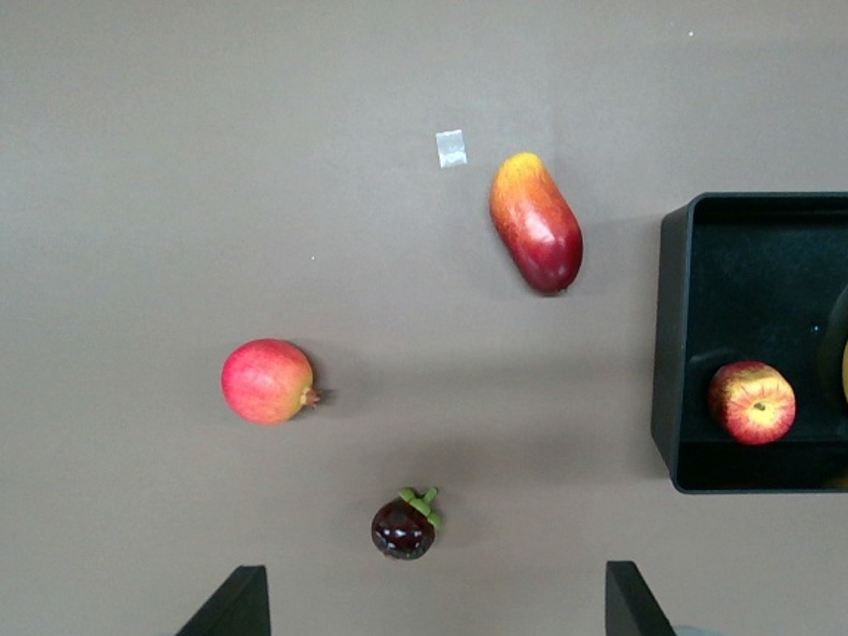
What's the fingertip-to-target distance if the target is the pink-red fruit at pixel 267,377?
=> 36.8 cm
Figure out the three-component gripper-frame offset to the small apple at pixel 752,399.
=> Right by 24.7 cm, then up by 0.1 cm, then forward by 32.7 cm
